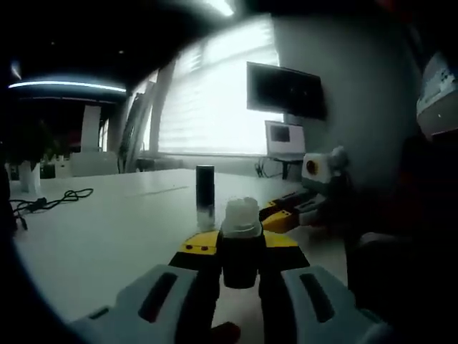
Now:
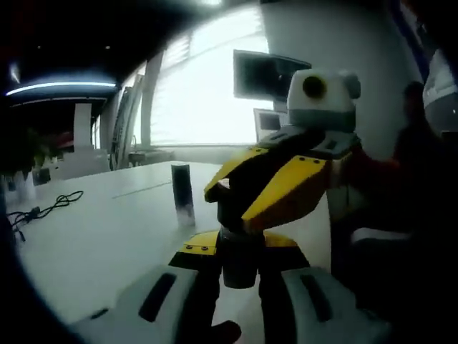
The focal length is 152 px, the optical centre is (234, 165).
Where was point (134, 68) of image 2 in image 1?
[146, 75]
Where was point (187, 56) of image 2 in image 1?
[200, 66]
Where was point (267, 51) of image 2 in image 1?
[279, 64]
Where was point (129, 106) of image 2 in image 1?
[140, 112]
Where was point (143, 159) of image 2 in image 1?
[151, 165]
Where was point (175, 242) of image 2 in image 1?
hidden
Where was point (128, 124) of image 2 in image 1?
[138, 129]
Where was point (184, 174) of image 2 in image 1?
[208, 175]
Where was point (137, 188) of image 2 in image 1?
[148, 191]
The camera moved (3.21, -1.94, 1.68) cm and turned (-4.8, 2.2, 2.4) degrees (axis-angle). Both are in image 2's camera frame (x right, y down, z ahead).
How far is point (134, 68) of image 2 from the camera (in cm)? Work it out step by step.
Match in image 1: (146, 75)
Lens distortion: too large to triangulate
Depth by eye ≈ 240.5 cm
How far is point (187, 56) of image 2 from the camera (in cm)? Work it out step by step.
Match in image 1: (200, 66)
Lens distortion: too large to triangulate
Depth by eye ≈ 158.2 cm
